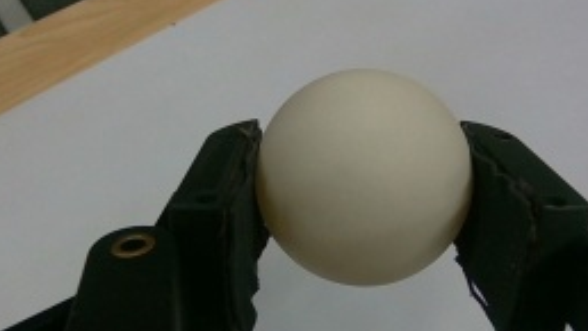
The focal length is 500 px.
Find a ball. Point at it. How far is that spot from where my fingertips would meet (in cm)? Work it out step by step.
Where the fingertips would meet: at (354, 179), depth ≈ 11.4 cm
Ball: at (363, 174), depth ≈ 7.1 cm
Ahead = object depth - fingertip depth = 7.1 - 11.4 = -4.3 cm
Right of the fingertips ≈ -0.2 cm
Down from the fingertips ≈ -0.3 cm
Distance = √(ahead² + right² + down²) = √((-4.3)² + (-0.2)² + (-0.3)²) = 4.3 cm
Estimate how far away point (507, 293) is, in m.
0.07
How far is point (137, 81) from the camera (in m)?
0.30
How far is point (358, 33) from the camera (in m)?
0.33
